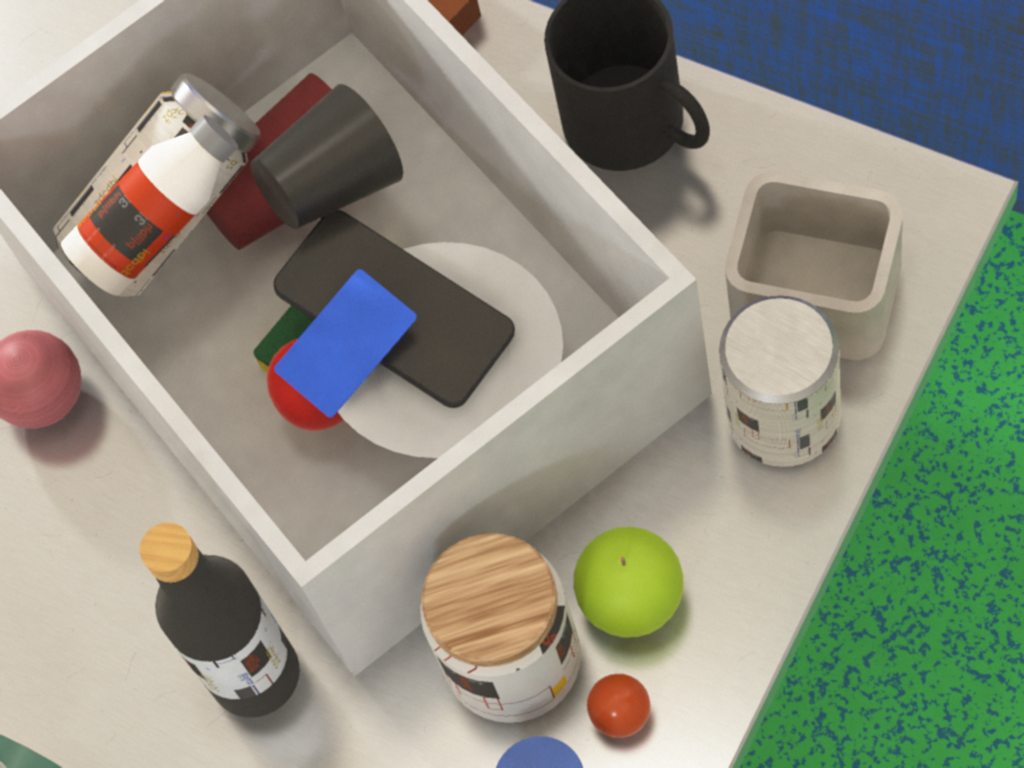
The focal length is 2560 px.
(1) Could you estimate how far the ball @ column 37, row 379 is from the camera? Measure in feet. Answer in JSON.
Solution: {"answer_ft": 5.6}
(2) Could you estimate how far the card @ column 345, row 343 is from the camera? Measure in feet. Answer in JSON.
Solution: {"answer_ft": 5.4}
(3) Could you estimate how far the bottle @ column 219, row 624 is from the camera? Measure in feet. Answer in JSON.
Solution: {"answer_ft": 4.9}
(4) Could you estimate how far the surface at column 133, row 77 is from the camera? Measure in feet. Answer in JSON.
Solution: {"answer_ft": 5.6}
